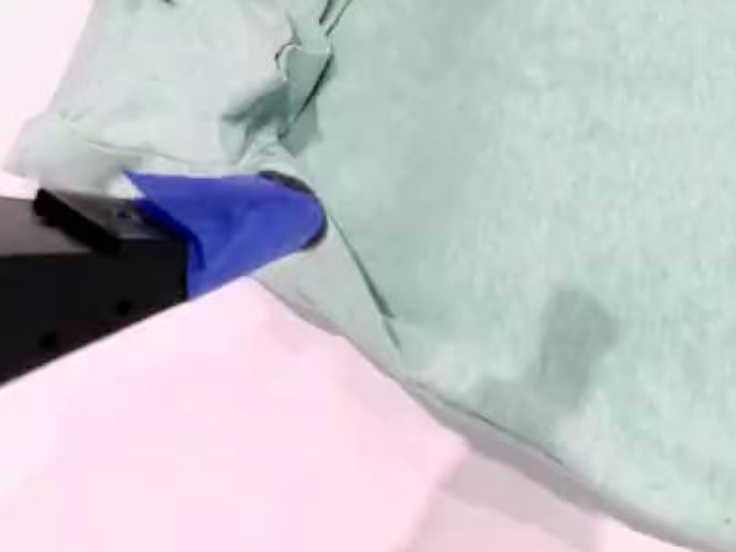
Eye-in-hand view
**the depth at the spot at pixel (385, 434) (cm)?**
roughly 20 cm

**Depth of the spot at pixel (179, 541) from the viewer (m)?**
roughly 0.25 m

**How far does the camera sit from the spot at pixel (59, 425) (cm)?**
roughly 29 cm

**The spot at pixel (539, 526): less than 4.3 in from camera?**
nope

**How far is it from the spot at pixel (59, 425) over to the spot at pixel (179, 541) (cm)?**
roughly 7 cm

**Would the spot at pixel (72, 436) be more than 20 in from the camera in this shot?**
nope

